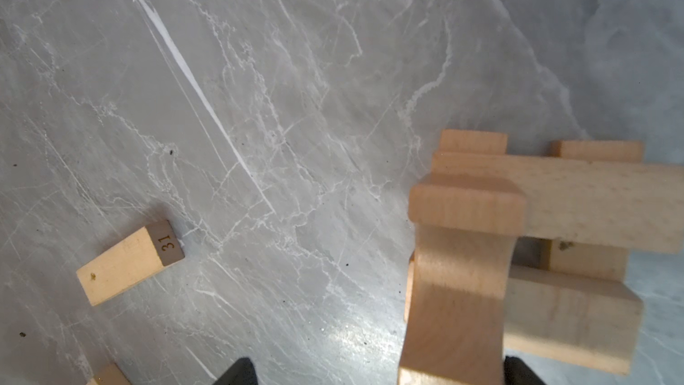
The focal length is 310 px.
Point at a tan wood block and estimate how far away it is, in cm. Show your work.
Position in the image: (148, 252)
Edge pixels: (118, 243), (140, 281)
Apparent size = sqrt((140 - 118)^2 + (281 - 243)^2) = 44 px
True size: about 2.5 cm
Distance from the camera = focal length * true size / apparent size = 310 * 2.5 / 44 = 17.6 cm
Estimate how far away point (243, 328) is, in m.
0.182
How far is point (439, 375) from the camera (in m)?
0.086
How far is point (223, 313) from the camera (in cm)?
18.4
